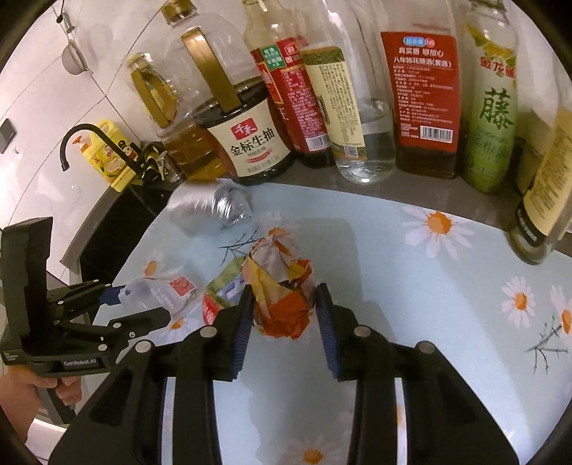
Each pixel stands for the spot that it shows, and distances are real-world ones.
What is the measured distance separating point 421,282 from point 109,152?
2.653ft

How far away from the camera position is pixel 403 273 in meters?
0.14

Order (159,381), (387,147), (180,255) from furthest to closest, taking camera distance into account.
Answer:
(180,255)
(387,147)
(159,381)

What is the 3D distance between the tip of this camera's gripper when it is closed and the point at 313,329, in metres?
0.04

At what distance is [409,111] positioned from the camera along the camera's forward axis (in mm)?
139

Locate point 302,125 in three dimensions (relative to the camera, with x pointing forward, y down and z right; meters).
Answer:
(0.203, -0.113, 0.019)

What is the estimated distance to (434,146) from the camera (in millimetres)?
152

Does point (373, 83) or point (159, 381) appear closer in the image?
point (159, 381)

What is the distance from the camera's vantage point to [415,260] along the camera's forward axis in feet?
0.48

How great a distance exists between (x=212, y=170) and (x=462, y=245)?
1.090 ft

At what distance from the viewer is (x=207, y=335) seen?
0.243 feet

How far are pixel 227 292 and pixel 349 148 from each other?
0.517 ft

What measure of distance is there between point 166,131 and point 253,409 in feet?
1.11

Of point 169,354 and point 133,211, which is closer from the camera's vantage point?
point 169,354

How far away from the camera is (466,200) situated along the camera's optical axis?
15.0cm

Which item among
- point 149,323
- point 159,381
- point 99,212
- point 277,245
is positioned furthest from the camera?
point 99,212

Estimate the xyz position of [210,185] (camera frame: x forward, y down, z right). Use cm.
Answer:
(20.8, -5.2, -7.3)

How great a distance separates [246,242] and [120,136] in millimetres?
665

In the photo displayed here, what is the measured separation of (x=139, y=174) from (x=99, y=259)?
0.32 metres

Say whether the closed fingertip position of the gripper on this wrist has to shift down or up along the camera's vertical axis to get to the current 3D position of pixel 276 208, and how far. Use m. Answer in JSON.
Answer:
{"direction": "up", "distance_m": 0.067}

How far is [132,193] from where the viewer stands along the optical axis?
59.3cm

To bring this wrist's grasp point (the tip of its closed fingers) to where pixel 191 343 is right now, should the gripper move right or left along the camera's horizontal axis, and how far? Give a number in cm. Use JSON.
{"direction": "left", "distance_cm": 3.5}

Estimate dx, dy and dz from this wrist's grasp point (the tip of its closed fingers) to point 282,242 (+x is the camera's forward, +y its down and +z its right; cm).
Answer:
(-0.9, -3.4, -0.1)

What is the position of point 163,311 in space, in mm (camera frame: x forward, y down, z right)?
(153, 60, -97)

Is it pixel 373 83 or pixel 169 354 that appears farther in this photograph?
pixel 373 83

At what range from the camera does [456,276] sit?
0.407 ft

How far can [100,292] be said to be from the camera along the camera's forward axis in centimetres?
16.0
